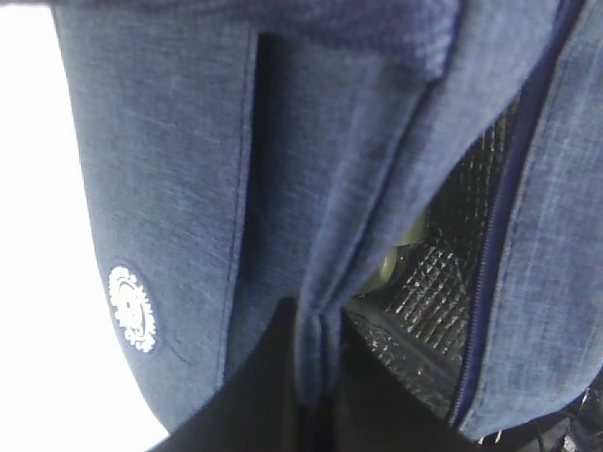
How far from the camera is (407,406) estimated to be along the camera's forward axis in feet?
0.239

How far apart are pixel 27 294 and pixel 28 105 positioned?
107mm

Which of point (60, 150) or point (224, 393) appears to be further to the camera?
point (60, 150)

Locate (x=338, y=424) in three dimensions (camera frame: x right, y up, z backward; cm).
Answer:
(0.5, -3.1, -6.9)

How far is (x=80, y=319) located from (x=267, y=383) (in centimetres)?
24.8

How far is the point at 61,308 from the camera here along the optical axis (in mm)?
280

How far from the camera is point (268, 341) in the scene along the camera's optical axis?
95mm

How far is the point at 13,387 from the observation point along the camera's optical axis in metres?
0.277

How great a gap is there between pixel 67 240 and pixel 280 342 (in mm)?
223

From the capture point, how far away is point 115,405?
312 millimetres

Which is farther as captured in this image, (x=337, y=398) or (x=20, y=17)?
(x=20, y=17)

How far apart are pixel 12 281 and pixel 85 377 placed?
0.257 feet

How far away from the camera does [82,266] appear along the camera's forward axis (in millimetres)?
279

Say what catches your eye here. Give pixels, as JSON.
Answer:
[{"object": "lunch bag", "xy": [170, 169]}]

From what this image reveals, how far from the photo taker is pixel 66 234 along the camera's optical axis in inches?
10.66

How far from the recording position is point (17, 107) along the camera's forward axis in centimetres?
24.3

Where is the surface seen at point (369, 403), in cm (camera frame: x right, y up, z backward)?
(1.1, -3.0, -7.3)
